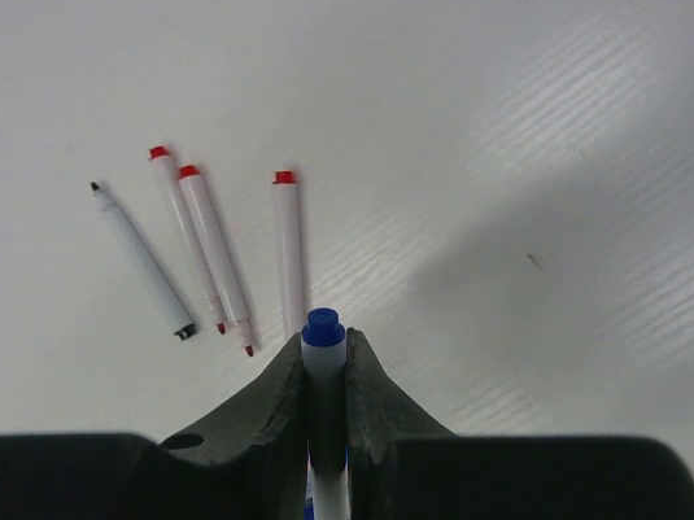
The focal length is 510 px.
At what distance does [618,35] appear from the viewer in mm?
170

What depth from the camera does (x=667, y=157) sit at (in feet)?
0.56

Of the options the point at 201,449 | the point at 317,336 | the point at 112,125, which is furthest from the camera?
the point at 112,125

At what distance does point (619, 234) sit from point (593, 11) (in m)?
0.07

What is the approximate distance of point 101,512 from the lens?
0.03 metres

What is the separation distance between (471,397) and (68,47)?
0.793 feet

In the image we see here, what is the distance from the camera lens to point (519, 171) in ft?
0.61

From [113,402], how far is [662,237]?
0.26 meters

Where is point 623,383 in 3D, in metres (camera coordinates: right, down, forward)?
(0.100, 0.045, 0.182)

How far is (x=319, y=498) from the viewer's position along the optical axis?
0.436ft

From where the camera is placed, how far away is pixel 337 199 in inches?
8.21

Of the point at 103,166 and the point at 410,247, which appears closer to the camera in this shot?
the point at 410,247

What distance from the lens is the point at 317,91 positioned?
20.6 centimetres

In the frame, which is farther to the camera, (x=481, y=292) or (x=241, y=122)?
(x=241, y=122)

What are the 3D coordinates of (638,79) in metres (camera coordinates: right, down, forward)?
(0.097, -0.060, 0.170)

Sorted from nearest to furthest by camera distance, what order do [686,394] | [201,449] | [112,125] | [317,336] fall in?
[201,449], [317,336], [686,394], [112,125]

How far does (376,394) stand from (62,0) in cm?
24.9

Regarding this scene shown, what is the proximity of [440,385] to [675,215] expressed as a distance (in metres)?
0.10

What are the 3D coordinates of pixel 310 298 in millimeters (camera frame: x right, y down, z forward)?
(-15, 17, 218)

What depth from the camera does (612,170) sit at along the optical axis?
175 mm

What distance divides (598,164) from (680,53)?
0.134 feet

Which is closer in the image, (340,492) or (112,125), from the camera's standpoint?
(340,492)

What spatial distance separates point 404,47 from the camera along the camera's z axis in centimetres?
19.3
